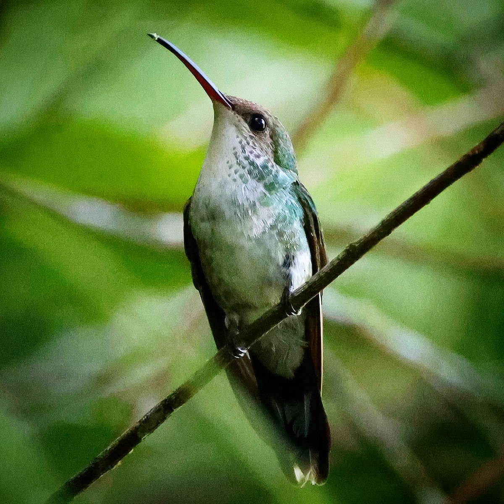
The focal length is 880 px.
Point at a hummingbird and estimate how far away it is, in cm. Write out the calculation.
Location: (260, 275)
Edges: (169, 42), (302, 484)
Span in pixels = sqrt((302 - 169)^2 + (484 - 42)^2) = 462 px
Actual span: about 8.3 cm
Depth = focal length * actual span / span in pixels = 880 * 8.3 / 462 = 15.8 cm
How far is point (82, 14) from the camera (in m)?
0.170
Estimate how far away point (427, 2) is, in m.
0.178
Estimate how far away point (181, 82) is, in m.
0.176
